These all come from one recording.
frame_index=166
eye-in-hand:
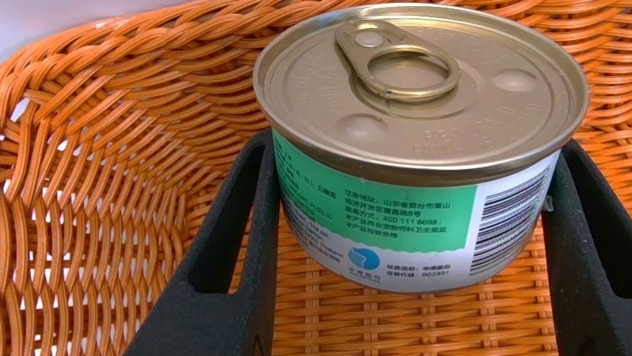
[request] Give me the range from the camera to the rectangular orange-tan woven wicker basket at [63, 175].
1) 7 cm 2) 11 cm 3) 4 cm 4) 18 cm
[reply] 4
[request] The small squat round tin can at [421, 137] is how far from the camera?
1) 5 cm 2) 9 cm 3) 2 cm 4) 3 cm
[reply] 2
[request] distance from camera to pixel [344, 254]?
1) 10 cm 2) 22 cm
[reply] 1
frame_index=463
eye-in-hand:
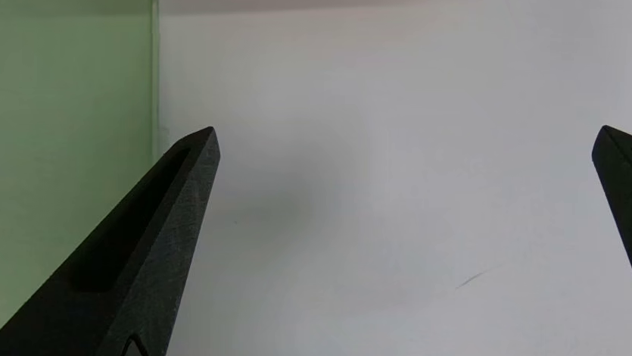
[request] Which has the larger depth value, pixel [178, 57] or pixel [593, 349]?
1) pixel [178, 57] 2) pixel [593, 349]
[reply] 1
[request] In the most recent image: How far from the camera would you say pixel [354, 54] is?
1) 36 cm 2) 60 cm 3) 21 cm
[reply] 1
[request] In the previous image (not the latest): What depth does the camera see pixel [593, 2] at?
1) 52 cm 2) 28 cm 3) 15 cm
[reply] 3
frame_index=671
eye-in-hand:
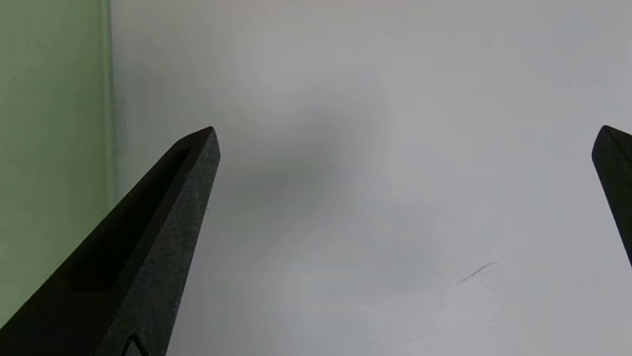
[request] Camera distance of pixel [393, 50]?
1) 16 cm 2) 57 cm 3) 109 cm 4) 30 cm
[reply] 4
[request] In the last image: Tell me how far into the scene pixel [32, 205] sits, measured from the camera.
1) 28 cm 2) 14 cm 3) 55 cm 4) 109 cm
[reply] 1
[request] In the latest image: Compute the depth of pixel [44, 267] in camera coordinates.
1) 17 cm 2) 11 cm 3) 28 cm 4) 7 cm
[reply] 3
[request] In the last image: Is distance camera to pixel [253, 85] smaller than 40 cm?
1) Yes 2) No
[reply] 1
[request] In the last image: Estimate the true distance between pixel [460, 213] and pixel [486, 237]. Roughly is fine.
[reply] 2 cm.
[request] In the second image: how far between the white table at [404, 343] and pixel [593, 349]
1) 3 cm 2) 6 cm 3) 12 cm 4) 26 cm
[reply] 3
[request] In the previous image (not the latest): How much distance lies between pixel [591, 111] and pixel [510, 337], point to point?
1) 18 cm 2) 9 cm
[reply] 1
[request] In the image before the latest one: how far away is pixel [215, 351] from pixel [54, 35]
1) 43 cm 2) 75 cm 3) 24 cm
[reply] 3
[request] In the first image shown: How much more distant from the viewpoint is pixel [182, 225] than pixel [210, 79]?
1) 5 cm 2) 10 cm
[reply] 1
